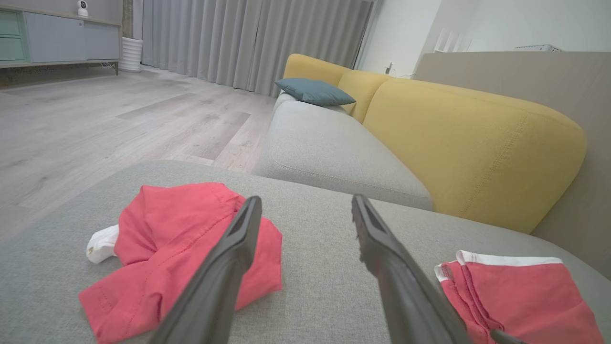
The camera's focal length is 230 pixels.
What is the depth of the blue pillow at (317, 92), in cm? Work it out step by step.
Physical size ≈ 64.3 cm
Opposite edges: (275, 82), (355, 102)
Apparent size = √((355 − 275)² + (102 − 82)²) = 82 px
Distance from the camera = focal length × physical size / apparent size = 230 × 64.3 / 82 = 180.4 cm
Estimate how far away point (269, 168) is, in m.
0.660
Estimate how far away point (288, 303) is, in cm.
23.5
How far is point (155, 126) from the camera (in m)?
1.469
